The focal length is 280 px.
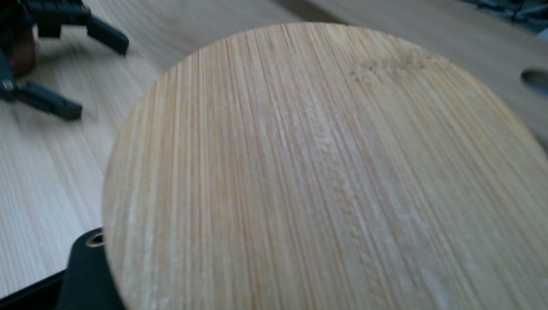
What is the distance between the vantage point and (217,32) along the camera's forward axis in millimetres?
371

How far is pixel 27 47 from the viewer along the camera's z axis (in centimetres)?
28.2

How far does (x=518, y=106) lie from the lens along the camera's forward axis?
32.4 centimetres

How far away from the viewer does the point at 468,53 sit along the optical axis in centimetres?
37.6

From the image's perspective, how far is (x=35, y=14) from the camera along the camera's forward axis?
269mm
